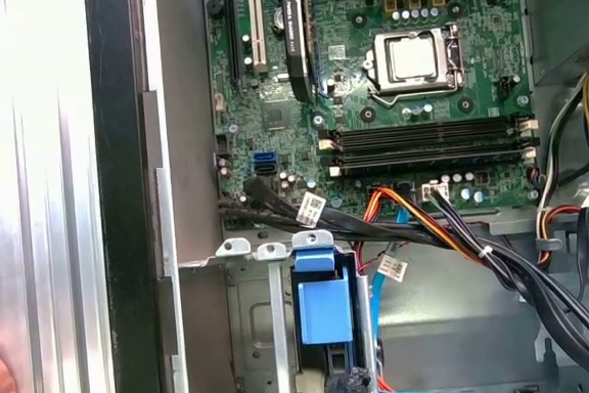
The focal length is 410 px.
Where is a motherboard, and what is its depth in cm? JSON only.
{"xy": [351, 90], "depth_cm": 31.4}
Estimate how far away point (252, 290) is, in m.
0.329
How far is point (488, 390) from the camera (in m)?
0.321
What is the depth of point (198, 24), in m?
0.306
